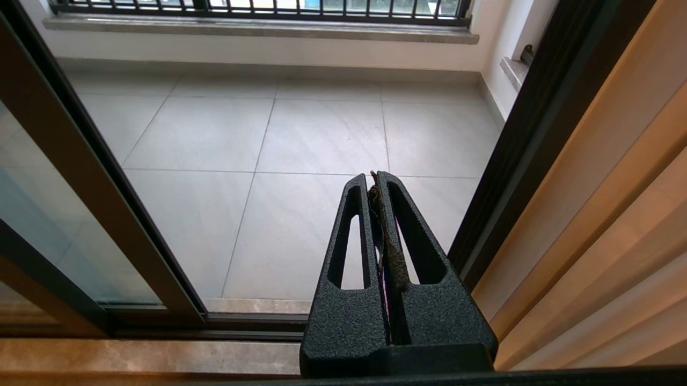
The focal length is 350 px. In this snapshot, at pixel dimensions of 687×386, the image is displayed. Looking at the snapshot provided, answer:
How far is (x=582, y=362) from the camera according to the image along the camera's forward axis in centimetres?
48.8

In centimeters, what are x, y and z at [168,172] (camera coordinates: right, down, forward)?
(-75.6, -10.3, 149.0)

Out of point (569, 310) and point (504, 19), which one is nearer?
point (569, 310)

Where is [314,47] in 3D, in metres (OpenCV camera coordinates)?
(-0.162, -0.824, 1.902)

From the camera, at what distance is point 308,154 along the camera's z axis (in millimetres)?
1586

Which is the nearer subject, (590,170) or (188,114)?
(590,170)

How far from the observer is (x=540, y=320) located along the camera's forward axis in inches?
22.21

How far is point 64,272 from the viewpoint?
85.4 cm

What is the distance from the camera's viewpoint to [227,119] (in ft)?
5.711

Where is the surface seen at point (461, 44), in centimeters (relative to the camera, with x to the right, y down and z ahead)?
(64.9, -83.8, 188.4)

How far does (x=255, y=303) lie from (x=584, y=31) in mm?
1045

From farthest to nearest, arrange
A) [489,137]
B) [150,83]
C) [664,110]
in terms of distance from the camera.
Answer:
[150,83]
[489,137]
[664,110]

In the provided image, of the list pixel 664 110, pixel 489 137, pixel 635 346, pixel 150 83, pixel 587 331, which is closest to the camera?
pixel 664 110

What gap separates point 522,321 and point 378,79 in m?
1.694

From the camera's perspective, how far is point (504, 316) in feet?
2.037

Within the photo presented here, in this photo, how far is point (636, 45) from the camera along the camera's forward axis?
33.9 cm

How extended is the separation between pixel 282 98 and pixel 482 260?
1.518 m

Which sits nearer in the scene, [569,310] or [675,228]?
[675,228]

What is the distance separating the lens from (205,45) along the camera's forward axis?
1.894m

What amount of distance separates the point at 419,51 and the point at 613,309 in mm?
1775

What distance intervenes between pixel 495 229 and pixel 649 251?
0.216 m

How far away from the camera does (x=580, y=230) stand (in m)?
0.442

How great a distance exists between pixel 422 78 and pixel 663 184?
1819 mm
